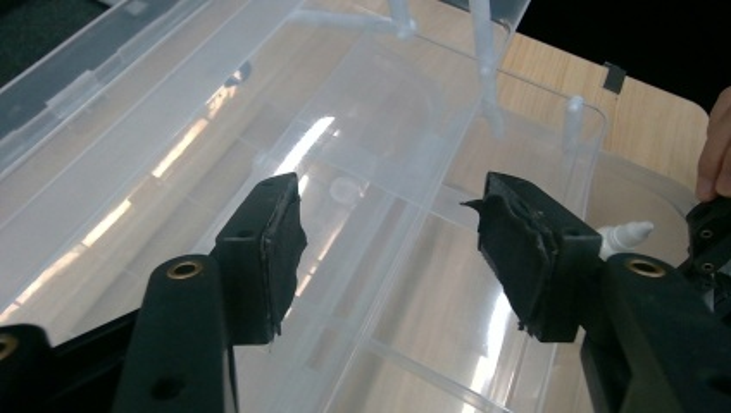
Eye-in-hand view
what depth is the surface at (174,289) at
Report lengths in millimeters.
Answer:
67 mm
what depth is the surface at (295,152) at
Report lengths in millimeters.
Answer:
365 mm
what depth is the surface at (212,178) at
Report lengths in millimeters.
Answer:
345 mm
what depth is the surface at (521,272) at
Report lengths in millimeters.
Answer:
85 mm
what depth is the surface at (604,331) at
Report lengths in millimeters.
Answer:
69 mm
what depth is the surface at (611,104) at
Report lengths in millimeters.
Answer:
436 mm
